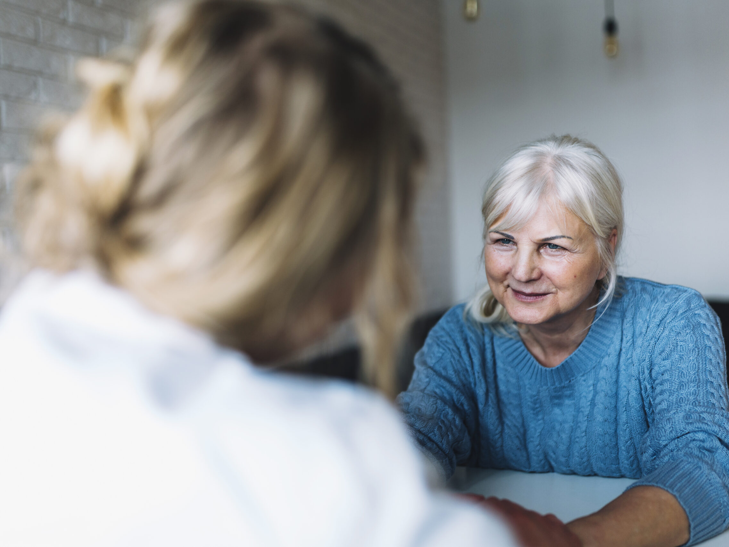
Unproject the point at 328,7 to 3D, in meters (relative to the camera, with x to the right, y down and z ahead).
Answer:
(-0.17, -1.25, 3.13)

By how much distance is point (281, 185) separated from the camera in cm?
49

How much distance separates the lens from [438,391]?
133 cm

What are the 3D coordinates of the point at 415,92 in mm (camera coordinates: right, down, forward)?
(305, -1075, 3970)

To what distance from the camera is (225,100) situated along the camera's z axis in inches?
19.5

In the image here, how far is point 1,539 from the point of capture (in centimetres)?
50

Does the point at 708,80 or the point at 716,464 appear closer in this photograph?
the point at 716,464

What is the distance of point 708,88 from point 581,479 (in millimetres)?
3105

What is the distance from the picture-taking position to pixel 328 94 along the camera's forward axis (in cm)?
52

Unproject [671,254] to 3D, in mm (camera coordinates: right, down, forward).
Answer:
(1700, -106, 3696)

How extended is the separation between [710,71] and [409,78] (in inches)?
64.1

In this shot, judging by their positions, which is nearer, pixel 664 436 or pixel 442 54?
pixel 664 436

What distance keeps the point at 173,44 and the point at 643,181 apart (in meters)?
3.66

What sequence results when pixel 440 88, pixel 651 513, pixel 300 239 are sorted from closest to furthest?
pixel 300 239, pixel 651 513, pixel 440 88

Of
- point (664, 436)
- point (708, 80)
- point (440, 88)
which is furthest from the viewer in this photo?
point (440, 88)

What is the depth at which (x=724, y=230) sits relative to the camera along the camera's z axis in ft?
11.8

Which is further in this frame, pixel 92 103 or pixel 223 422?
pixel 92 103

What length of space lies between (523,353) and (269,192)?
1.04 m

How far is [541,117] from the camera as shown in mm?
4016

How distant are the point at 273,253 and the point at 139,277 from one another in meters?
0.11

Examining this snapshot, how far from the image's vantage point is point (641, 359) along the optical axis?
1.30 m

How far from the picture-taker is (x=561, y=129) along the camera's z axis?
397 centimetres

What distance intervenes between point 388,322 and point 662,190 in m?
3.48
